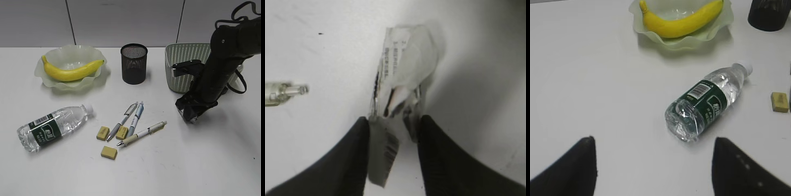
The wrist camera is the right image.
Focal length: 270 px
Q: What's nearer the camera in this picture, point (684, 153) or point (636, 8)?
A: point (684, 153)
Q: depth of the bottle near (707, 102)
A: ~380mm
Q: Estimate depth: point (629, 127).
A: ~418mm
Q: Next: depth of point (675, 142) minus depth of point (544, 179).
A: ~320mm
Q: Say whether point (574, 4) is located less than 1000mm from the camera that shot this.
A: yes
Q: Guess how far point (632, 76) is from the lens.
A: ~491mm
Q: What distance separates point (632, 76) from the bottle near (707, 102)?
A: ~168mm
